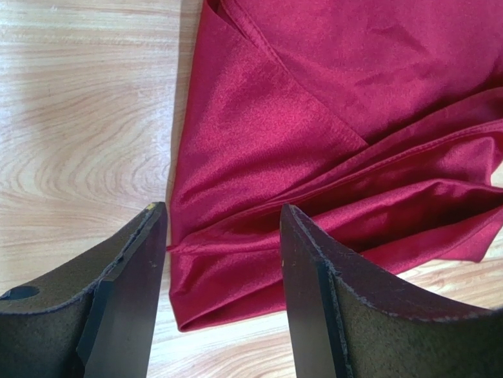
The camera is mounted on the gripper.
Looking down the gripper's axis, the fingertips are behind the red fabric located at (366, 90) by 12 cm.
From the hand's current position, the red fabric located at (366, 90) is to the right.
